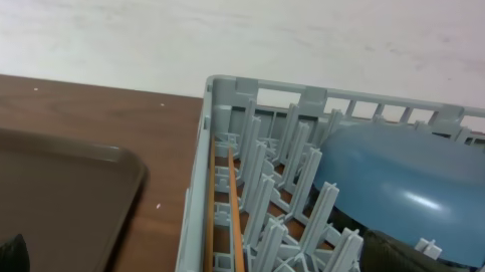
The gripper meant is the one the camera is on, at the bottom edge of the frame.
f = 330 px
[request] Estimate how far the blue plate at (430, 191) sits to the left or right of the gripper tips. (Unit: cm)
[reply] That's 18.0cm right.
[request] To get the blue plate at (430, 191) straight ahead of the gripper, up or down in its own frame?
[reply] It's down in the gripper's frame.
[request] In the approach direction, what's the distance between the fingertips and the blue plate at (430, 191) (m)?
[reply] Something like 0.141m.
